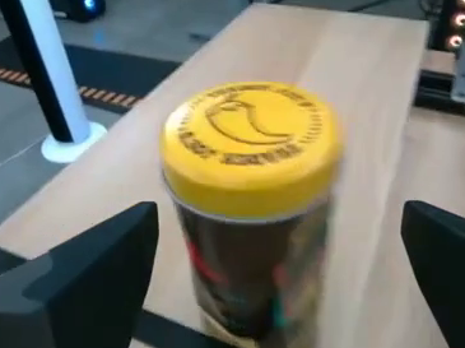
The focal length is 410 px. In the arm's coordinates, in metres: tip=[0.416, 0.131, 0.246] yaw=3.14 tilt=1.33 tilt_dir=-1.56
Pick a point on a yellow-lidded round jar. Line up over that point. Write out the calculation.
Yellow-lidded round jar: pixel (252, 218)
Where the gripper would land: (286, 223)
Gap right in the image ≈ -0.008 m
Gap up in the image ≈ -0.006 m
Image right, in the arm's axes = (cos(yaw), sin(yaw)) = (cos(3.14), sin(3.14)) = (-1.000, 0.002)
Image up, in the arm's axes = (-sin(yaw), cos(yaw)) = (-0.002, -1.000)
Move = gap right × image right + gap up × image up = -0.008 × (-1.000, 0.002) + (-0.006) × (-0.002, -1.000) = (0.008, 0.006) m
Goal = tip + move = (0.416, 0.131) + (0.008, 0.006) = (0.424, 0.137) m
Distance to move = √(0.008² + 0.006²) = 0.010 m
Lined up before moving (within 0.02 m)? 0.010 < 0.02, so yes
